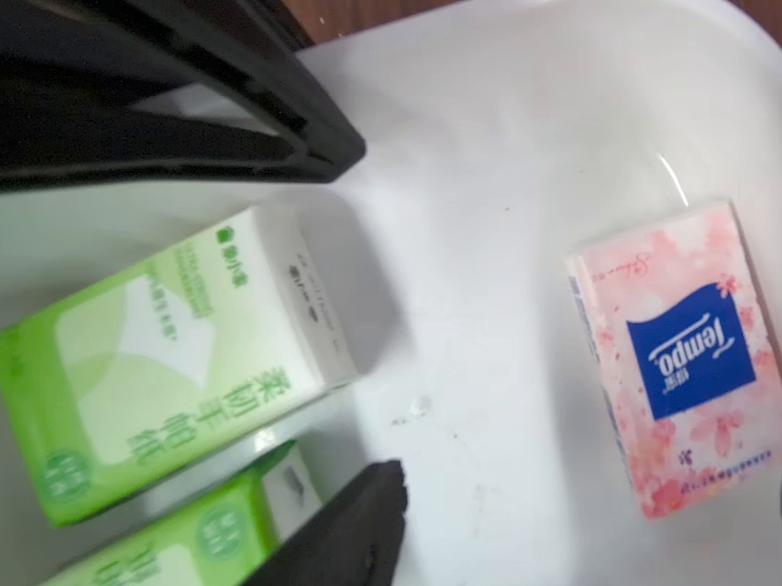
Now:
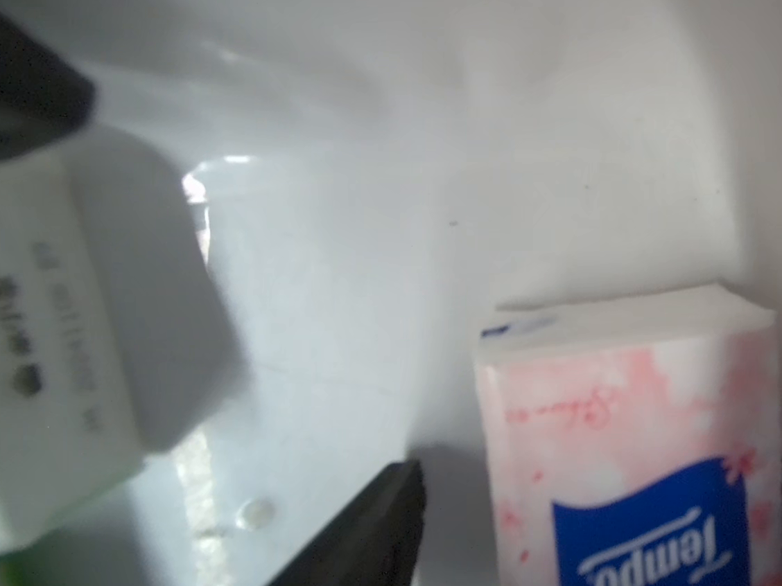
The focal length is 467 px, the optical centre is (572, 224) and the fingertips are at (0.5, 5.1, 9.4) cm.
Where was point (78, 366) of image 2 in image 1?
[326, 315]
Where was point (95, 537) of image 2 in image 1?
[334, 432]
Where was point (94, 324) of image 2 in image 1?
[326, 298]
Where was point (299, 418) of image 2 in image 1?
[443, 342]
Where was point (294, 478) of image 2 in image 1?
[441, 381]
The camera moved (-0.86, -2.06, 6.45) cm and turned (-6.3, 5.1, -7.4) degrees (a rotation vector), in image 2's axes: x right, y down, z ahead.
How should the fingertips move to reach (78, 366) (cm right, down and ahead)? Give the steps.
Match in image 1: (326, 315)
Lens distortion: small
Corrected for the turn = (326, 315) rotated by (6.3, -5.1, 7.4) degrees = (267, 230)
Disparity in x = 267 − 78 = 189 px
Pixels from centre = 267 − 572 = -305 px
Depth = (focal length × move right − pixels from centre × move ahead) / disparity = (467 × (-0.86) − (-305) × 6.45) / 189 = (-401.62 − (-1967.25)) / 189 = 1565.63 / 189 = 8.3 cm
Right of the camera = (x − centre x) × depth / focal length = (78 − 572) × 8.3 / 467 = -8.8 cm
Down from the camera = (y − centre y) × depth / focal length = (366 − 224) × 8.3 / 467 = 2.5 cm
From the fingertips = (right, down, depth) − fingertips = (-8.8, 2.5, 8.3) − (0.5, 5.1, 9.4) = (-9.3, -2.6, -1.1) cm
Between the fingers? no
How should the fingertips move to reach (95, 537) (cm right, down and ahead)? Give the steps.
Match in image 1: (334, 432)
Lens distortion: small
Corrected for the turn = (334, 432) rotated by (6.3, -5.1, 7.4) degrees = (267, 347)
Disparity in y = 347 − 537 = -190 px
Pixels from centre = 347 − 224 = 123 px
Depth = (focal length × move down − pixels from centre × move ahead) / disparity = (467 × (-2.06) − 123 × 6.45) / (-190) = (-962.02 − 793.35) / (-190) = -1755.37 / (-190) = 9.2 cm
Right of the camera ≈ -9.4 cm
Down from the camera ≈ 5.8 cm
From the fingertips = (right, down, depth) − fingertips = (-9.4, 5.8, 9.2) − (0.5, 5.1, 9.4) = (-9.9, 0.7, -0.2) cm
Between the fingers? no
